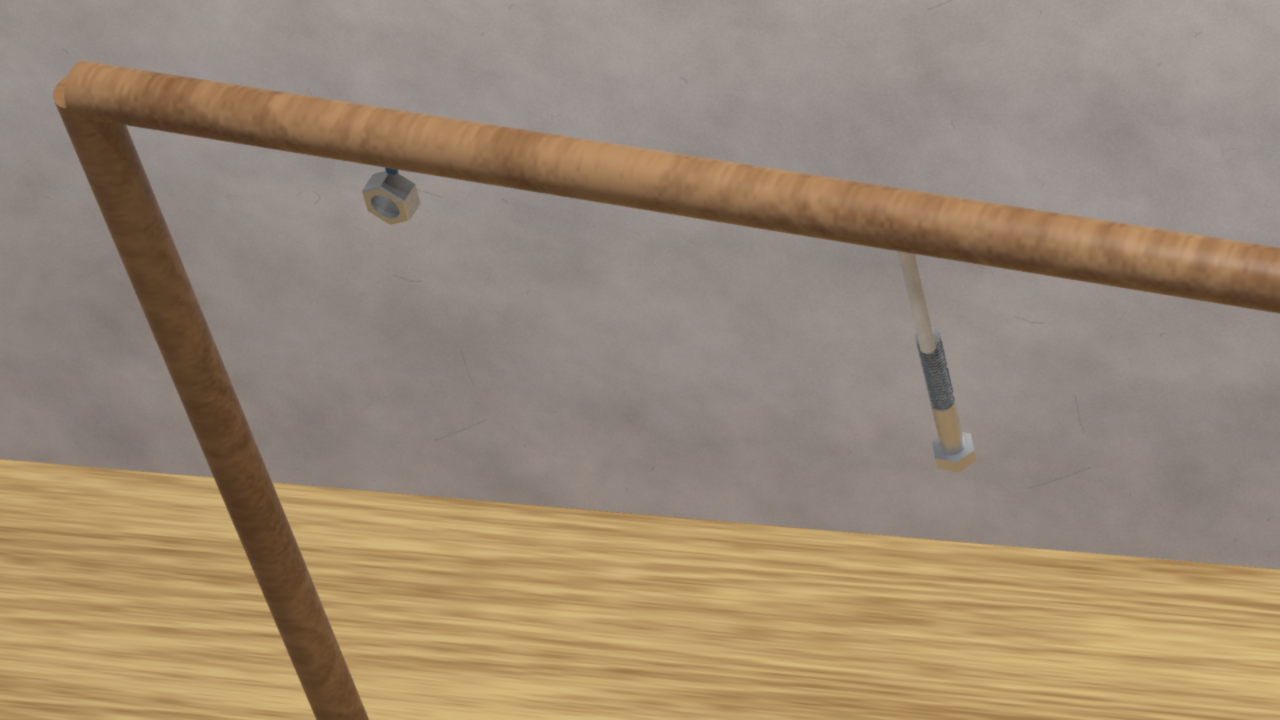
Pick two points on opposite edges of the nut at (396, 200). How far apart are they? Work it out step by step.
Physical size ≈ 1.1 cm
Opposite edges: (367, 182), (414, 211)
Apparent size = √((414 − 367)² + (211 − 182)²) = 55 px
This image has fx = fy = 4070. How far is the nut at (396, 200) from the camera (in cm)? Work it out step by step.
Distance from the camera = focal length × physical size ÷ apparent size = 4070 × 1.1 ÷ 55 = 81.4 cm
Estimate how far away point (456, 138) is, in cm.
78.2
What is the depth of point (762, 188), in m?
0.76
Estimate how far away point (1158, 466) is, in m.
1.45
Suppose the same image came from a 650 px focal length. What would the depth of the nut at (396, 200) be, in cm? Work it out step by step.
Distance from the camera = focal length × physical size ÷ apparent size = 650 × 1.1 ÷ 55 = 13.0 cm
